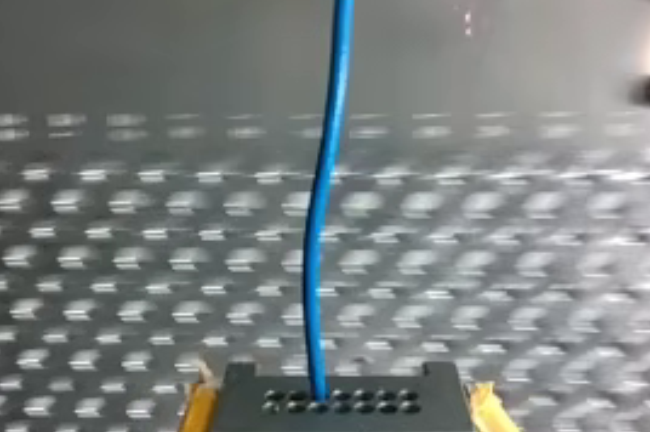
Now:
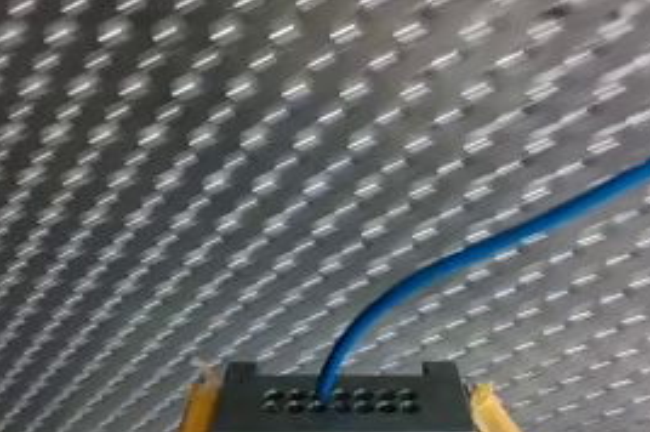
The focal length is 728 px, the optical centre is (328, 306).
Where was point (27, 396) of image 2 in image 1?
out of view
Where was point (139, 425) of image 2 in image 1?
out of view
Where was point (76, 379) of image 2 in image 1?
out of view
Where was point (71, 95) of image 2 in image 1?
out of view
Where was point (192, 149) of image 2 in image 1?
out of view
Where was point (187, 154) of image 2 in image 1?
out of view
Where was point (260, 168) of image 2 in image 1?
out of view
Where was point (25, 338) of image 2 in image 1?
out of view
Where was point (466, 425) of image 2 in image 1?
on the gripper
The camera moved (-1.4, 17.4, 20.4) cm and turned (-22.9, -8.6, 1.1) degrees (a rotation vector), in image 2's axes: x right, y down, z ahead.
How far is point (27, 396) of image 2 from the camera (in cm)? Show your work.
Same point in image 1: out of view, so can't triangulate
Estimated depth ≈ 41.9 cm
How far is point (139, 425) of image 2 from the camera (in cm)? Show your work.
Same point in image 1: out of view, so can't triangulate
Estimated depth ≈ 41.5 cm
